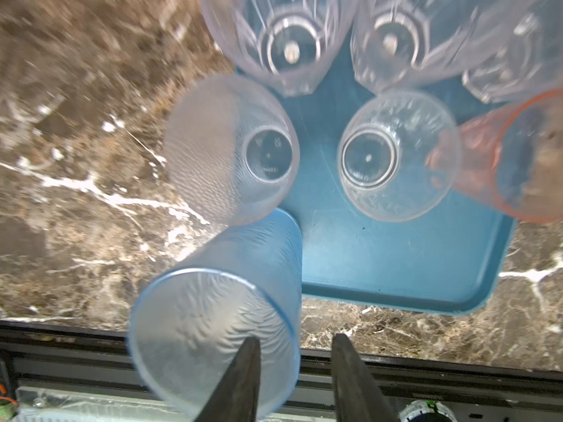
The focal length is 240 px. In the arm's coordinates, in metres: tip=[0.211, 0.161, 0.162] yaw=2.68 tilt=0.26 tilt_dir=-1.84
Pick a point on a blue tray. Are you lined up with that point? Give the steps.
Blue tray: at (423, 264)
Where the gripper would land: (298, 331)
Gap right in the image ~ 0.123 m
Gap up in the image ~ -0.029 m (measured parallel to the ground, though from here the point appears above the landing spot)
Image right, in the arm's axes = (cos(yaw), sin(yaw)) = (cos(2.68), sin(2.68)) = (-0.895, 0.445)
Image up, in the arm's axes = (-sin(yaw), cos(yaw)) = (-0.445, -0.895)
Move = gap right * image right + gap up * image up = 0.123 * (-0.895, 0.445) + (-0.029) * (-0.445, -0.895) = (-0.097, 0.081) m
New position = tip + move = (0.211, 0.161) + (-0.097, 0.081) = (0.114, 0.242) m
Distance to move = sqrt((-0.097)**2 + 0.081**2) = 0.126 m
Lined up (within 0.02 m)? 0.126 >= 0.02, so no
